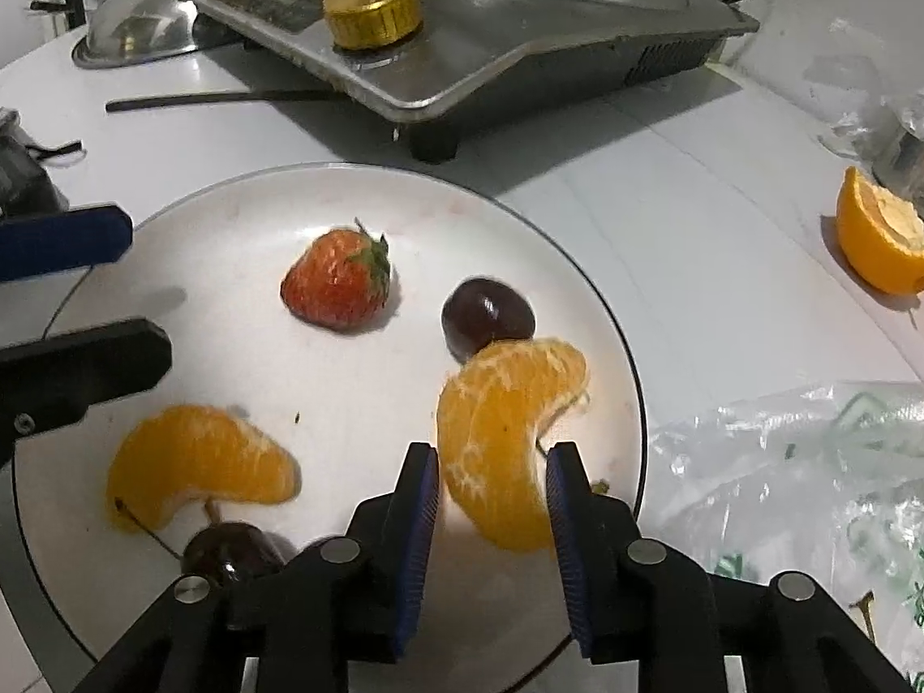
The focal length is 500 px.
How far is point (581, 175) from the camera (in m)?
0.259
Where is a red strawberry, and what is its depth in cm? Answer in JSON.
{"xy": [337, 283], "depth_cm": 14.4}
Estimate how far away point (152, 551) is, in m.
0.104
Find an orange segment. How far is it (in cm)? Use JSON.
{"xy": [509, 389], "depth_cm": 12.9}
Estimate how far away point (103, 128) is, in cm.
24.3
